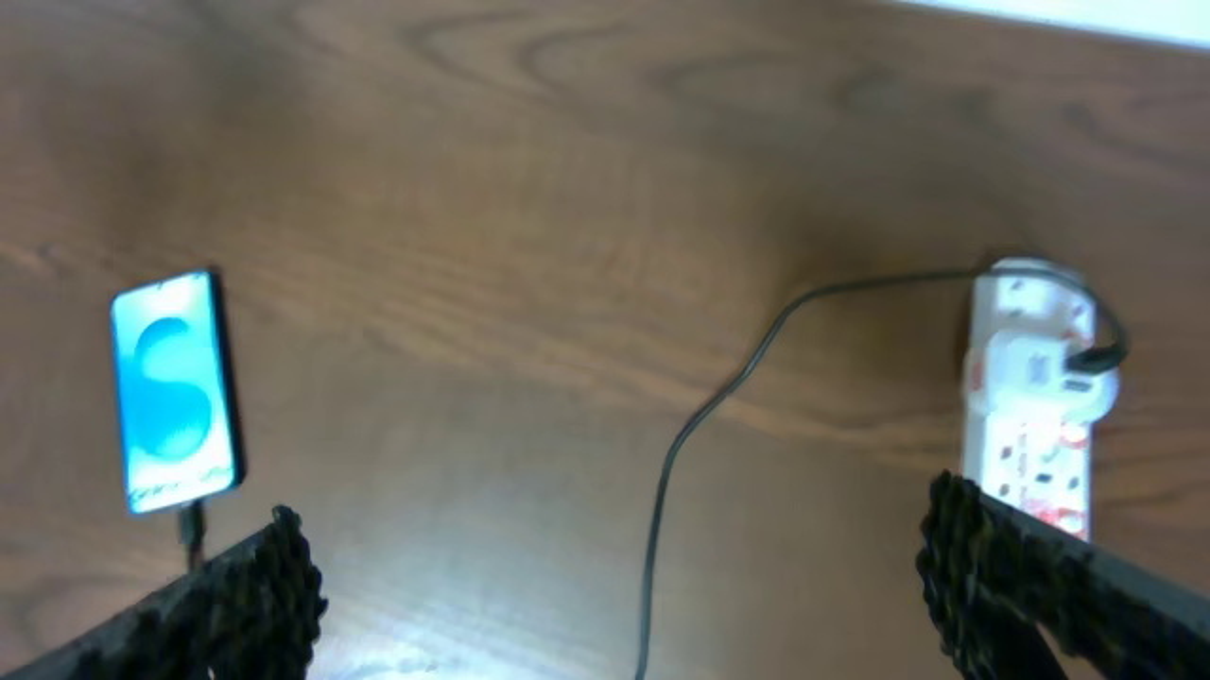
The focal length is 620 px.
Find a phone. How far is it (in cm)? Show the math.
Position in the image: (182, 454)
Edge pixels: (158, 282), (188, 501)
Size in the image = √((188 - 158)² + (501 - 282)²) = 221 px
Physical size ≈ 15.6 cm
Distance from the camera = focal length · physical size / size in the image = 620 · 15.6 / 221 = 43.8 cm
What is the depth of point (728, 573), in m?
0.38
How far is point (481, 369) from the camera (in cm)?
41.8
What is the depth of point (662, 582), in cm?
38.1
